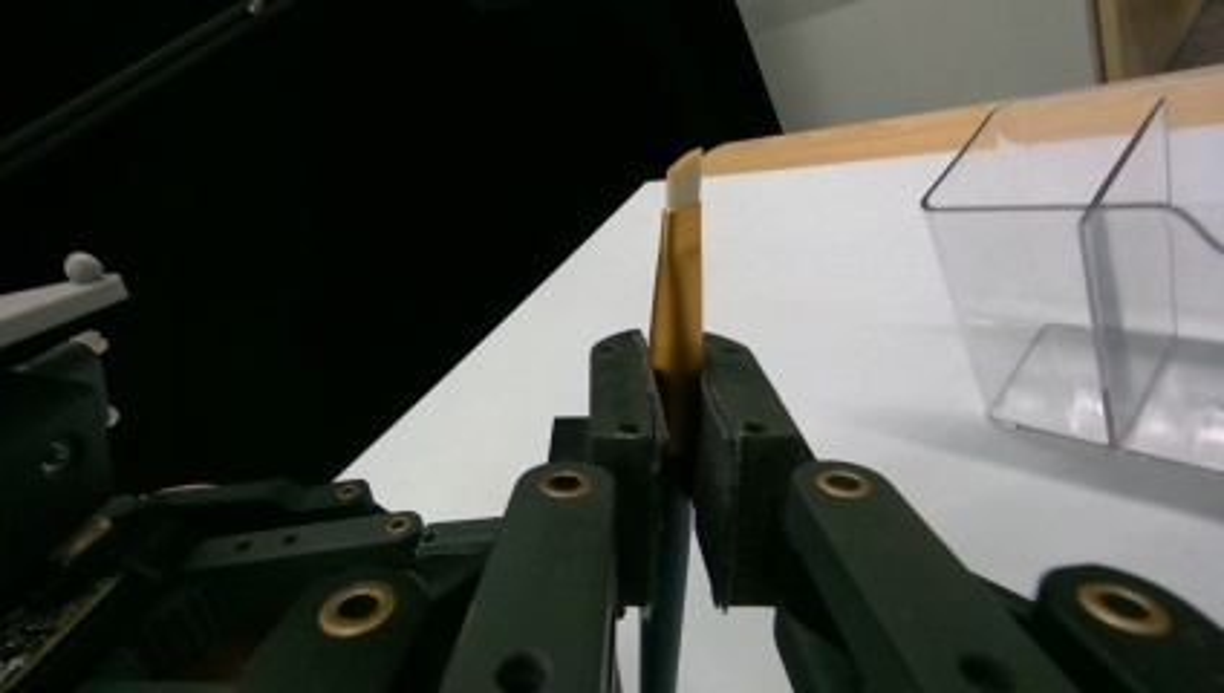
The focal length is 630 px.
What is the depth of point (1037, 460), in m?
0.220
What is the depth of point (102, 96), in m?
0.932
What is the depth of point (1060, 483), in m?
0.210
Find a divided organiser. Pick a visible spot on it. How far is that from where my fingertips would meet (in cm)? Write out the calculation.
Where the fingertips would meet: pixel (660, 382), depth ≈ 11.2 cm
Divided organiser: pixel (1072, 206), depth ≈ 15.9 cm
Forward = object depth − fingertip depth = 15.9 − 11.2 = 4.7 cm
Right of the fingertips ≈ 10.9 cm
Down from the fingertips ≈ -4.2 cm
Distance = √(forward² + right² + down²) = √(4.7² + 10.9² + (-4.2)²) = 12.6 cm
